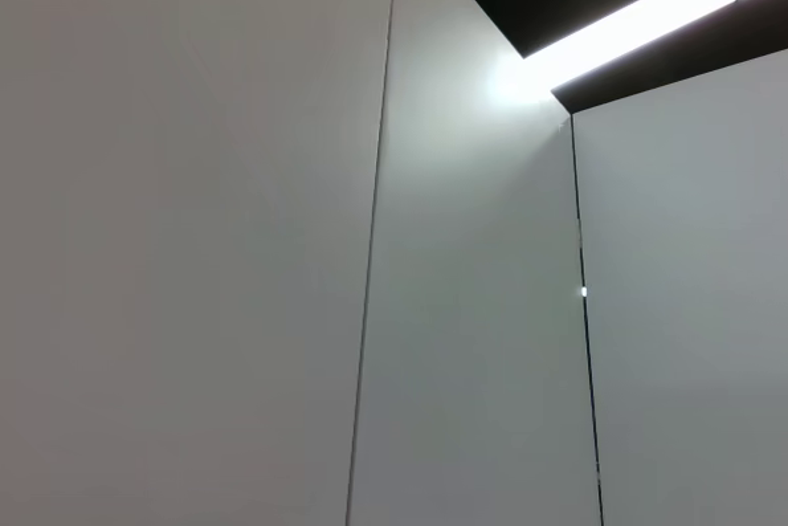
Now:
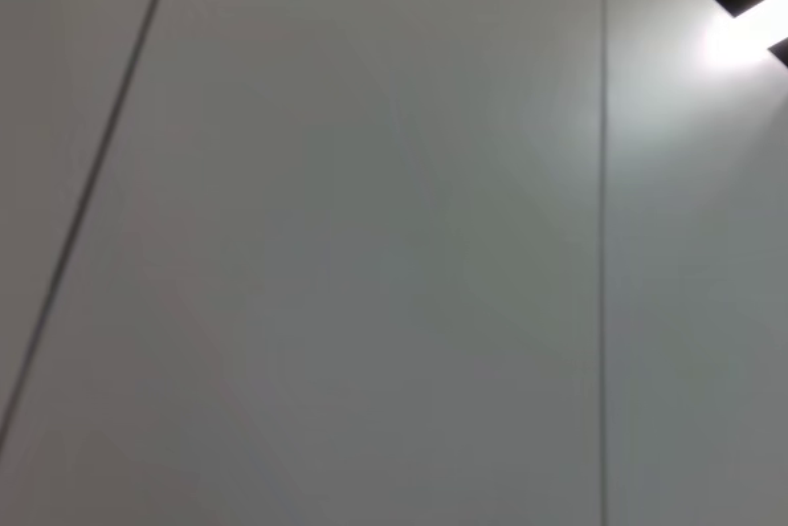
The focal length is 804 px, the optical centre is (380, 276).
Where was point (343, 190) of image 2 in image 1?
[77, 169]
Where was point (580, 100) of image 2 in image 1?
[362, 106]
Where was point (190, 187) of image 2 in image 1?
out of view
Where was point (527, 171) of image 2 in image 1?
[300, 172]
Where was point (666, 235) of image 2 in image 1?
[439, 251]
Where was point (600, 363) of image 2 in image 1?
[363, 378]
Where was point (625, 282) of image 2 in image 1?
[395, 296]
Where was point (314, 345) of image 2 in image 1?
[21, 348]
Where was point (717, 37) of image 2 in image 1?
[499, 65]
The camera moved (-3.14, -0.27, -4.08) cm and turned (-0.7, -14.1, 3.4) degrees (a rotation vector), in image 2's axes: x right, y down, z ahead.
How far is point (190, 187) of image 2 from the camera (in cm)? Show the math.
Match in image 1: out of view, so can't triangulate
Depth by eye: about 43.6 cm
